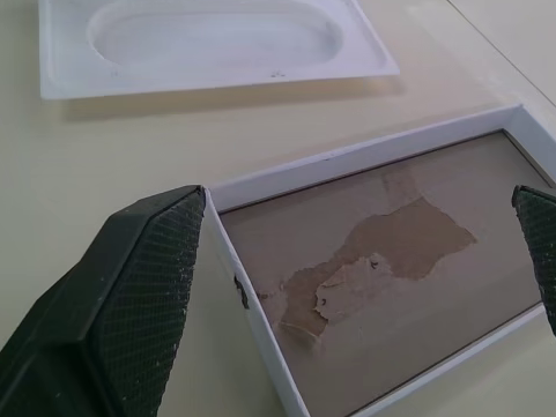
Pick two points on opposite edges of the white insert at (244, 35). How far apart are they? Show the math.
True size ≈ 18.4 cm
Opposite edges: (41, 35), (376, 35)
Apparent size = 376 − 41 = 335 px
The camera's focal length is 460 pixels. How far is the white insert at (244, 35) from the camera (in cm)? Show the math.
Depth = focal length × true size ÷ apparent size = 460 × 18.4 ÷ 335 = 25.3 cm
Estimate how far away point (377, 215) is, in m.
0.209
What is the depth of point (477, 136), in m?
0.262
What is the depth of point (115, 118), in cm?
20.8
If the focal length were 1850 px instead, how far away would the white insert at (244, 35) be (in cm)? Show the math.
Depth = focal length × true size ÷ apparent size = 1850 × 18.4 ÷ 335 = 101.6 cm
